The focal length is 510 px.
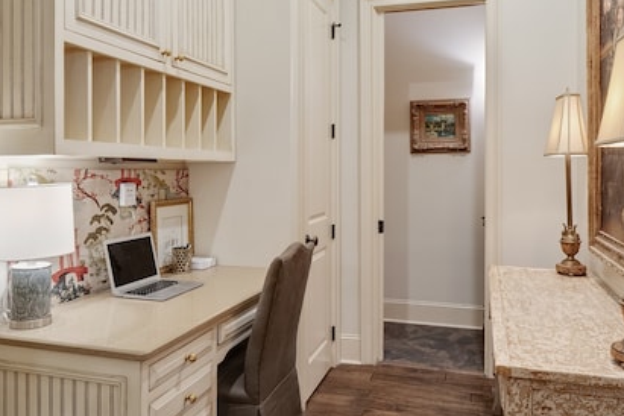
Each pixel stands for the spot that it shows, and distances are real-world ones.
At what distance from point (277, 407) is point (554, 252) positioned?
1.82 meters

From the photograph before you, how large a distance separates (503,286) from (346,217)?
129cm

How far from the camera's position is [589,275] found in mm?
2404

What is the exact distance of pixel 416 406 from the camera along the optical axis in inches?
111

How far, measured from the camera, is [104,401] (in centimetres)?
151

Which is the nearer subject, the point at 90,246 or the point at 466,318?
the point at 90,246

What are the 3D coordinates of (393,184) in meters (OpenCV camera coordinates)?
(0.70, -0.20, 4.25)

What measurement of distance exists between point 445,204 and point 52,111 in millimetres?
3197

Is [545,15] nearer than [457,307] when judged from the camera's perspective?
Yes

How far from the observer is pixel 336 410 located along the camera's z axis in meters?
2.79

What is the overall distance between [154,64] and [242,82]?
2.15ft

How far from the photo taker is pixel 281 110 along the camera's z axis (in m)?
2.48

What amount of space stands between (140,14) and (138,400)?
1.31m

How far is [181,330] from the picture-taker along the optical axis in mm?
1642

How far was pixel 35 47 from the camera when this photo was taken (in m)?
1.53

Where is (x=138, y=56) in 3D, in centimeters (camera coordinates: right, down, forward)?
(-64, -56, 186)

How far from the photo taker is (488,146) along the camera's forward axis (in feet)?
9.81

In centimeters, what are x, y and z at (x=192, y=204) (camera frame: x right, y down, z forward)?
(-61, -3, 266)

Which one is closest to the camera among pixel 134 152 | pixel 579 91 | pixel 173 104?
pixel 134 152

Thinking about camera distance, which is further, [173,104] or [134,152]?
[173,104]

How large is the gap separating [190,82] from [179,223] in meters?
0.72

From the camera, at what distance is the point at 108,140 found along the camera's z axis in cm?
183

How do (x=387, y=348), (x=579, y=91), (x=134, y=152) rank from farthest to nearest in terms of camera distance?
1. (x=387, y=348)
2. (x=579, y=91)
3. (x=134, y=152)
